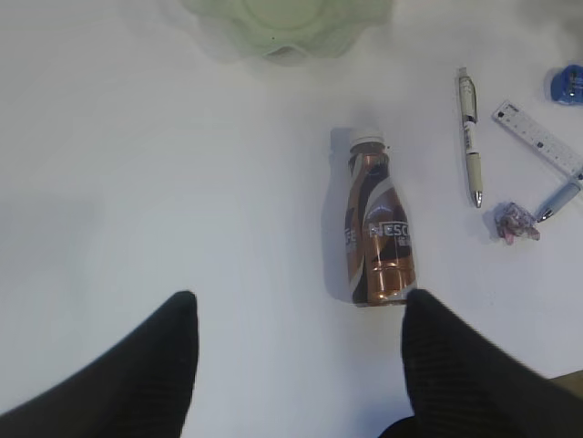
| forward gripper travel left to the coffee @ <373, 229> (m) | 0.251 |
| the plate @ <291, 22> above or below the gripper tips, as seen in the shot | above |
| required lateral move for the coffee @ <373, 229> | right |
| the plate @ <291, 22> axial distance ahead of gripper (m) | 0.413 |
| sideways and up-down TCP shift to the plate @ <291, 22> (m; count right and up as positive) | [-0.006, 0.081] |
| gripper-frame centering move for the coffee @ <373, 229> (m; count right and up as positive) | [0.066, -0.086] |
